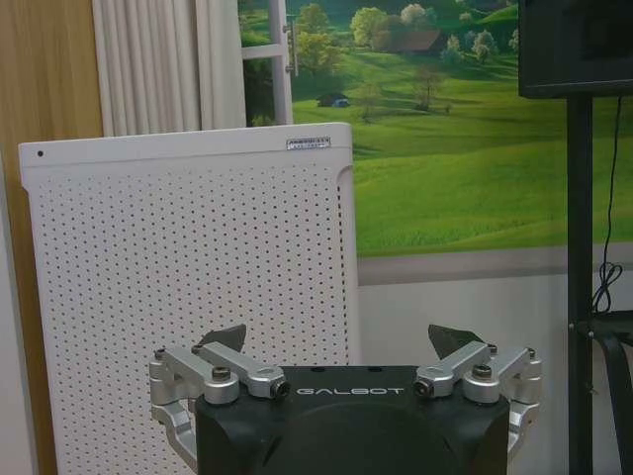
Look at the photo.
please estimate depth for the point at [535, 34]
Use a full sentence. In camera coordinates, the point at [535, 34] has a depth of 32.9 in.
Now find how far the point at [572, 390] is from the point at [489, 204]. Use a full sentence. The segment joining the point at [489, 204] and the point at [572, 390] has a length of 21.6 in.
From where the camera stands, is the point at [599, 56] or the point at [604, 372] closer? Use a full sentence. Between the point at [599, 56] and the point at [604, 372], the one more in the foreground is the point at [599, 56].
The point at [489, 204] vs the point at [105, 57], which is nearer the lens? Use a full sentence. The point at [489, 204] and the point at [105, 57] differ in depth, and the closer of them is the point at [105, 57].
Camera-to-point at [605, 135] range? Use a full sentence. The distance between the lens and the point at [605, 135] is 43.3 in.
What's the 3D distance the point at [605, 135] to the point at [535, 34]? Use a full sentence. The 3D distance between the point at [605, 135] and the point at [535, 34] comes to 18.1 in.
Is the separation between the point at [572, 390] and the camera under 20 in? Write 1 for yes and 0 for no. 0
